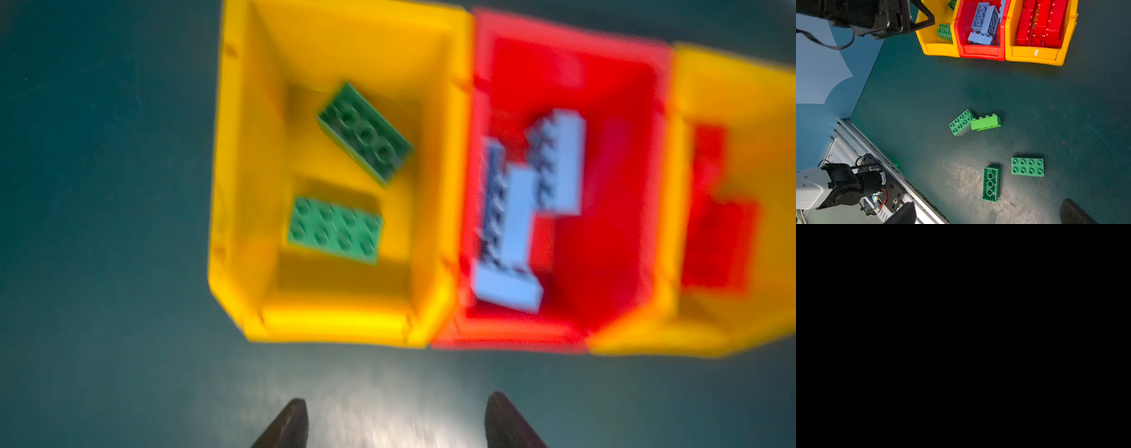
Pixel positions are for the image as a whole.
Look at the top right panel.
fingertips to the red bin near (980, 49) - right: 0cm, up: 8cm, forward: 32cm
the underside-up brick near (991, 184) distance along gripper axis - 18cm
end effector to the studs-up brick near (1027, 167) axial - 17cm
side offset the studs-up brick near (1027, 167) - right: 10cm
